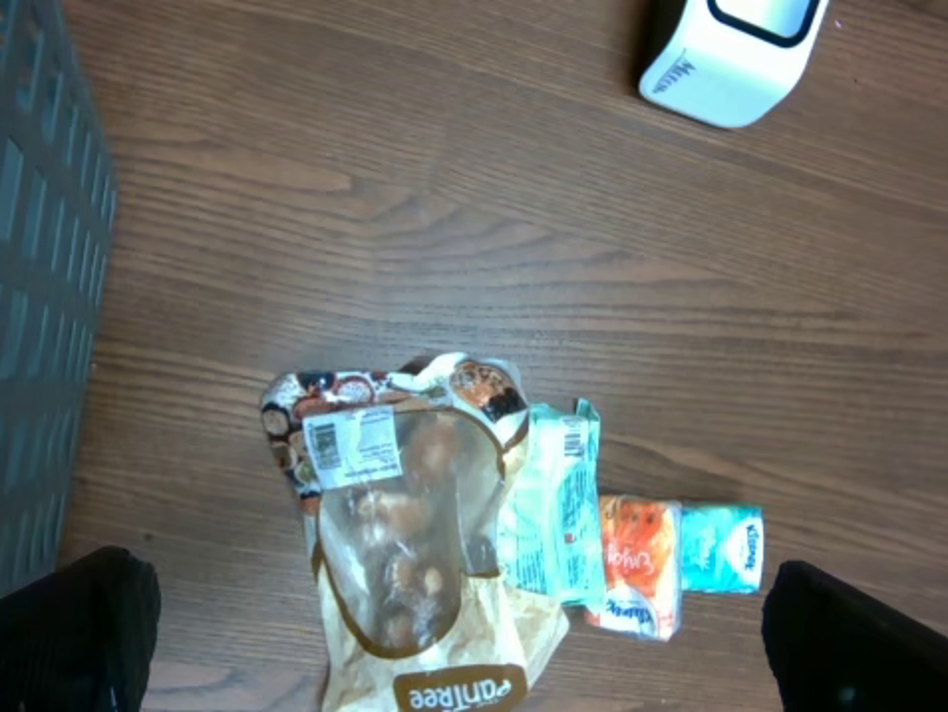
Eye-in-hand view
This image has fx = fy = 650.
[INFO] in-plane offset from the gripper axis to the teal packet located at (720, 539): right by 16 cm, then down by 20 cm
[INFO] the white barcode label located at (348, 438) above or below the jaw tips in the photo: above
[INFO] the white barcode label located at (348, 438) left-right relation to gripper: left
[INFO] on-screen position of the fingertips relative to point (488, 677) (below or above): above
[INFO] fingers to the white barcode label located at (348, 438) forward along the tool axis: 21 cm
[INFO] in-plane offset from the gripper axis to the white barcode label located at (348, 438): left by 6 cm, then down by 11 cm
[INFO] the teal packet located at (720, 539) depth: 40 cm
